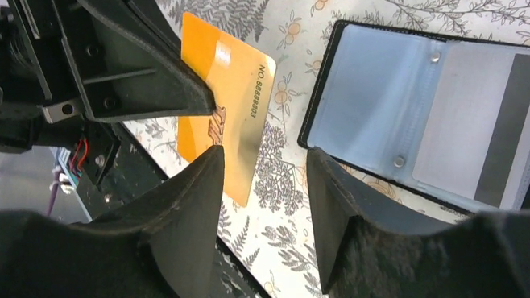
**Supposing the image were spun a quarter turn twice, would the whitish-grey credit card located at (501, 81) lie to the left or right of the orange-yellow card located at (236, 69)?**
left

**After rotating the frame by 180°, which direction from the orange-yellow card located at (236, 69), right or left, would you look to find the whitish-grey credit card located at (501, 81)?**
left

